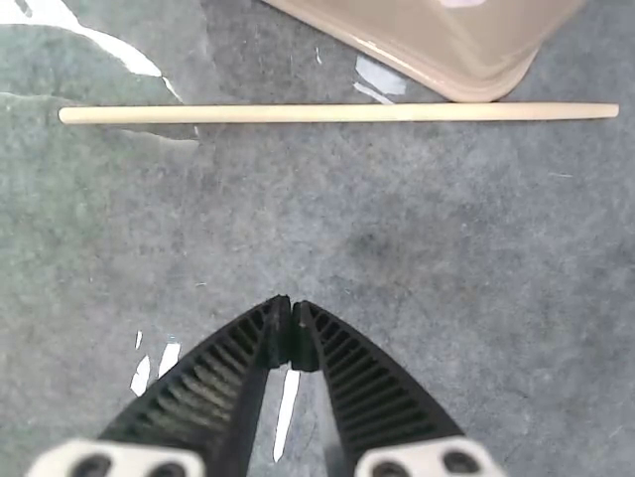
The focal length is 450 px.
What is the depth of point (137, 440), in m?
0.078
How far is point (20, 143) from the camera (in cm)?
17.2
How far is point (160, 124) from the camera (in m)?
0.167
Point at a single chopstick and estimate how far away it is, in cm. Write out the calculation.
Pixel: (337, 113)
Edges: (59, 116), (618, 110)
Size in pixels = sqrt((618 - 59)^2 + (116 - 110)^2) = 559 px
Real size ≈ 19.9 cm
Depth = focal length * real size / size in pixels = 450 * 19.9 / 559 = 16.0 cm
